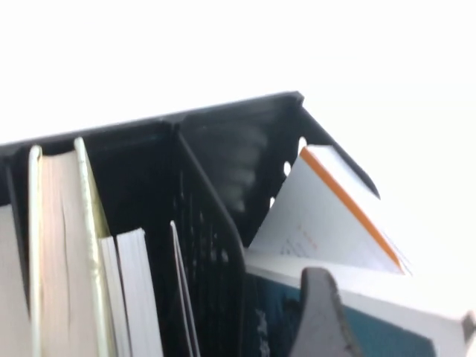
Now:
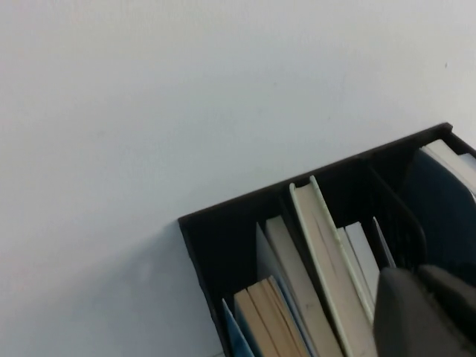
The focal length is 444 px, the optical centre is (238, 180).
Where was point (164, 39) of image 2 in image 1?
out of view
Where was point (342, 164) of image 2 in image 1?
[136, 128]
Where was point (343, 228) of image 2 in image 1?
[113, 239]
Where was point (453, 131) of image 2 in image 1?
[304, 105]
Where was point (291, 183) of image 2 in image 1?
[36, 145]
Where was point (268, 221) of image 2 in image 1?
out of view
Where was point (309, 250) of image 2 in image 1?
[33, 276]
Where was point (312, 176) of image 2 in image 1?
[78, 139]
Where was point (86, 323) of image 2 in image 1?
out of view
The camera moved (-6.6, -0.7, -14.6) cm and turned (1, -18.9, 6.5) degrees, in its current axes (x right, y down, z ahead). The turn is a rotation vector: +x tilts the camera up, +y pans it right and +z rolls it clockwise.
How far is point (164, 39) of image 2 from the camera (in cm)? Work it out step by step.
Same point in image 1: out of view, so can't triangulate
Estimated depth ≈ 27.1 cm
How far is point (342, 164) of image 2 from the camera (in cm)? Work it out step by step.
Same point in image 1: (136, 128)
Lens distortion: small
Corrected for the turn = (136, 128) rotated by (-1, 18.9, -6.5) degrees = (279, 140)
Shift in x = 279 - 342 = -63 px
Pixels from centre = 279 - 238 = 41 px
Depth = (focal length × move right - pixels from centre × move ahead) / shift = (444 × (-6.6) - 41 × (-14.6)) / (-63) = (-2930.4 - (-598.6)) / (-63) = -2331.8 / (-63) = 37.0 cm
